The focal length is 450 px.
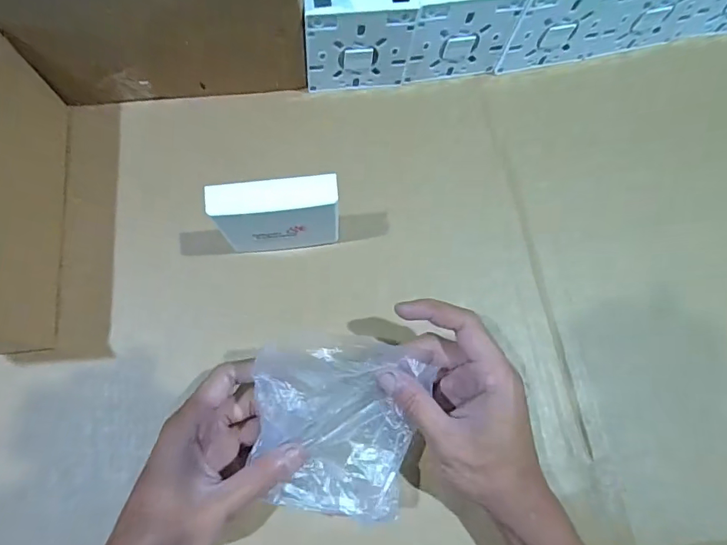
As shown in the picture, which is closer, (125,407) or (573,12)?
(125,407)

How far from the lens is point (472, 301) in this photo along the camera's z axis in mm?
377

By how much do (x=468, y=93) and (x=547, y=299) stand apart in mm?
199

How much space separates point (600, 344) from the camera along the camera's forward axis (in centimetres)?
36.8

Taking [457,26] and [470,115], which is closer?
[457,26]

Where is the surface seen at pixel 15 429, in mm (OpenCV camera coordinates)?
(-260, 117, 318)

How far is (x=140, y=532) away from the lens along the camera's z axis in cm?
25.0

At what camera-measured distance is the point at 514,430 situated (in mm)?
273

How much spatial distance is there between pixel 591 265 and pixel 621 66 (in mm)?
193

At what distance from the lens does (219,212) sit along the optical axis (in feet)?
0.935

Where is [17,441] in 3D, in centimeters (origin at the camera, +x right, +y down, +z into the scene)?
(-25.6, 12.5, 31.5)

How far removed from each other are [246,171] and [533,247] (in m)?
0.253

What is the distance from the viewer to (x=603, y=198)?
396 millimetres

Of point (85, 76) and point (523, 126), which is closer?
point (85, 76)

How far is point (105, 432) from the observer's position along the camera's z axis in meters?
0.325

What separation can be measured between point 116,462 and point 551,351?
0.345 m

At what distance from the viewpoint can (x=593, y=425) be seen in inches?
13.81

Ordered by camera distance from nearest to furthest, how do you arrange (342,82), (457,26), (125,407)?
1. (125,407)
2. (457,26)
3. (342,82)

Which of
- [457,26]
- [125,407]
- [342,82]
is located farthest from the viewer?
[342,82]

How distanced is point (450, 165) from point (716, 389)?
0.884 ft

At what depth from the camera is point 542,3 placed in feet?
1.192

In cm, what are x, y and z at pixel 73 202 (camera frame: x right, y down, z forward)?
(-24.4, -5.8, 36.4)

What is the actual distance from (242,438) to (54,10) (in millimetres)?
322
